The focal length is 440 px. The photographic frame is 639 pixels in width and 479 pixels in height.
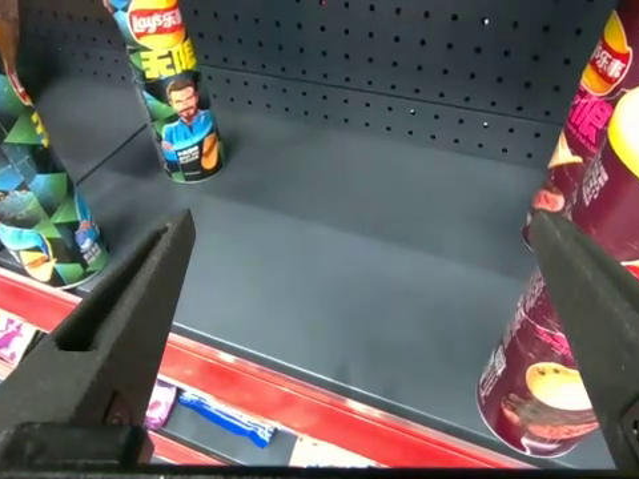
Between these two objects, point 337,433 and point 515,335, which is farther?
point 337,433

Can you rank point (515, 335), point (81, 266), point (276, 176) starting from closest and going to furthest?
point (515, 335)
point (81, 266)
point (276, 176)

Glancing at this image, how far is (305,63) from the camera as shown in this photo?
1.554 feet

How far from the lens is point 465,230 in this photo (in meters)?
0.390

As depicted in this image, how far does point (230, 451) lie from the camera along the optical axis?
2.160 feet

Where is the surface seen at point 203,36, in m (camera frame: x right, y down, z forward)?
(-0.134, -0.234, 0.501)

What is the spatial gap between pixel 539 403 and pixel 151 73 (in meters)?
0.367

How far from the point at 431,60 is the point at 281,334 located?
0.297m

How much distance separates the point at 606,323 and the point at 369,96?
0.417 meters

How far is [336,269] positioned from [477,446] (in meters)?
0.164

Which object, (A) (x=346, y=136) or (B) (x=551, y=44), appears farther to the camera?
(A) (x=346, y=136)

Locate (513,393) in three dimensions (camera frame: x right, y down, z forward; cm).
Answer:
(9.9, 7.9, 22.1)

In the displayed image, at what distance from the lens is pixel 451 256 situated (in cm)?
36.9

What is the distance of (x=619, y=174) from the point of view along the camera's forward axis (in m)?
0.136

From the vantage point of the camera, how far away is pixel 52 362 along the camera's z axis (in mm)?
77

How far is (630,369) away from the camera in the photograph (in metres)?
0.083

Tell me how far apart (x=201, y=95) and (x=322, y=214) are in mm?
155

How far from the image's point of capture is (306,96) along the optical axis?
0.502 meters

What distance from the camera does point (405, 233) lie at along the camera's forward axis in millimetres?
389

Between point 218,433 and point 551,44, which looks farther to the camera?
point 218,433

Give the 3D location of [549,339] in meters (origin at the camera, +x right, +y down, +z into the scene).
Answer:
(0.096, 0.042, 0.181)

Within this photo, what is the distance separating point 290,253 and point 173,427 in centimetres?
47.0

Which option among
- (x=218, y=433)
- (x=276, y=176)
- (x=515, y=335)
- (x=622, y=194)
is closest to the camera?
(x=622, y=194)
